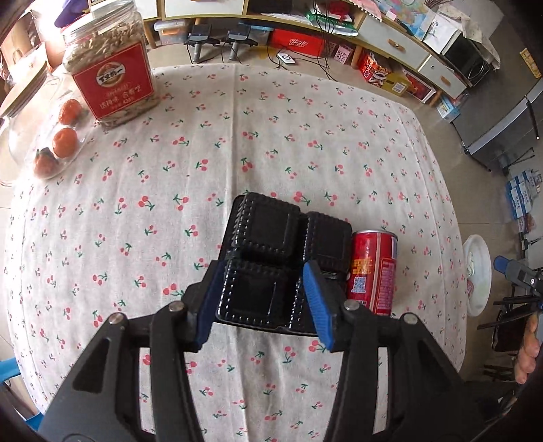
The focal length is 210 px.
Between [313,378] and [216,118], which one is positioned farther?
[216,118]

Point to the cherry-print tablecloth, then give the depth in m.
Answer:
(237, 136), 0.220 m

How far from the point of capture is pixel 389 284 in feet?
0.48

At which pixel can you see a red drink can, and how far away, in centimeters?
(373,271), 15.3 centimeters

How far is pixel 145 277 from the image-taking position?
15.8 centimetres

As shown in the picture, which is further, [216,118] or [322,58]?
[322,58]

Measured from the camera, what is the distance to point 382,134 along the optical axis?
0.27 meters

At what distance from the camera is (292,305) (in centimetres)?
14.5

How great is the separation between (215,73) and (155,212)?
0.711 ft

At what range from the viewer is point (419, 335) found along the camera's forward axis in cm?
5.2

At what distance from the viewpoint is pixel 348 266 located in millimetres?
166

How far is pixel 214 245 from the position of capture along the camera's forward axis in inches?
7.04

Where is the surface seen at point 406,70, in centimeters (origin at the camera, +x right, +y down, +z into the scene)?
(90.4, -90.1, 83.7)

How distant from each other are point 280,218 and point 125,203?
0.15 metres

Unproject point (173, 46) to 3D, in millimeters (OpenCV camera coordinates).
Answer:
(-465, -874, 754)

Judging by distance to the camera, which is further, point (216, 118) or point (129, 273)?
point (216, 118)

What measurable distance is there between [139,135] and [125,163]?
39mm

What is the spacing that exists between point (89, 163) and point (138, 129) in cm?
7.5

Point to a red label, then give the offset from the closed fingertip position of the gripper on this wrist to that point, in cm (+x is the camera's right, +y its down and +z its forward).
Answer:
[112, 68], offset (-15.2, -18.1, -0.1)

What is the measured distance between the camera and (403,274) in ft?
0.68

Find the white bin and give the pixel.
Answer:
(478,271)

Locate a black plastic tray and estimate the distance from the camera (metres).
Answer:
(271, 251), 0.153 metres
